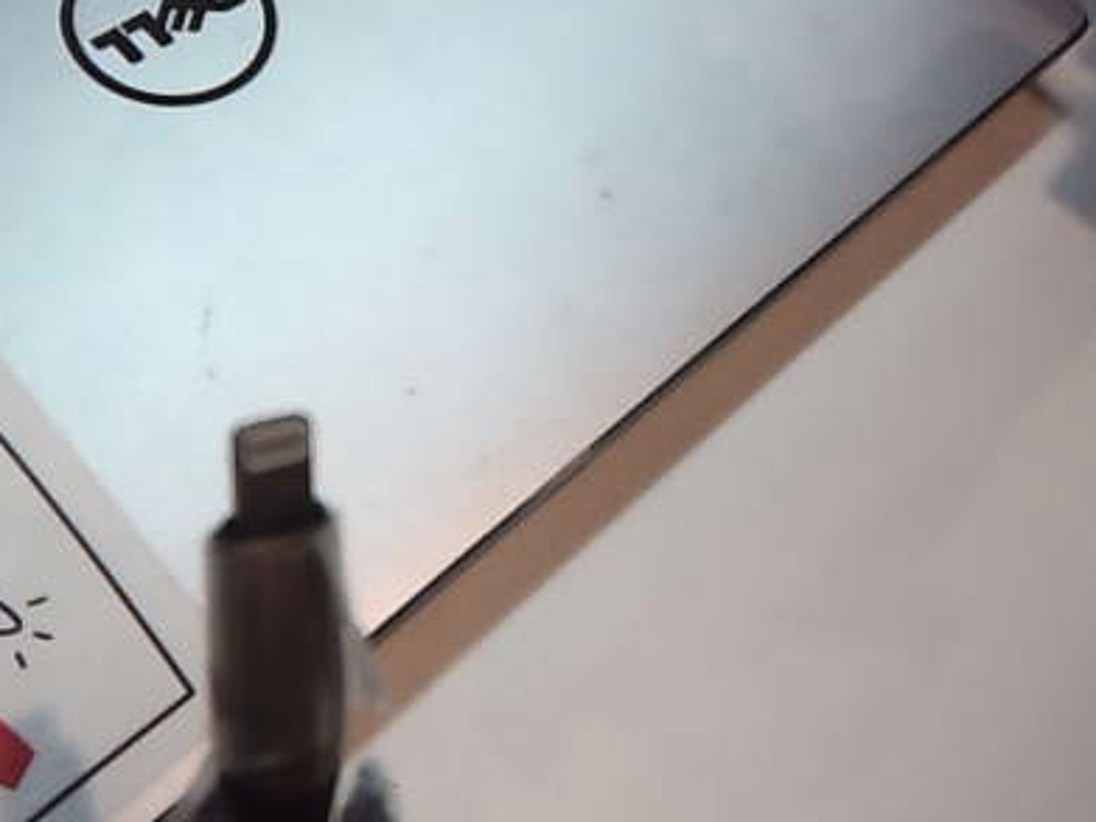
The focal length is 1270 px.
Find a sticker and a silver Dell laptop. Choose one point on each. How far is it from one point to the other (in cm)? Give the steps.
Sticker: pixel (172, 23), depth ≈ 24.3 cm
Silver Dell laptop: pixel (365, 32), depth ≈ 24.8 cm
Gap across the image ≈ 3.7 cm
Depth gap = 24.8 - 24.3 = 0.5 cm
Distance = √(gap across the image² + depth gap²) = √(3.7² + 0.5²) = 3.7 cm
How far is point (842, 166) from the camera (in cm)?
24.9
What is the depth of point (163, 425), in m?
0.206
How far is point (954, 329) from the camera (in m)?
0.256
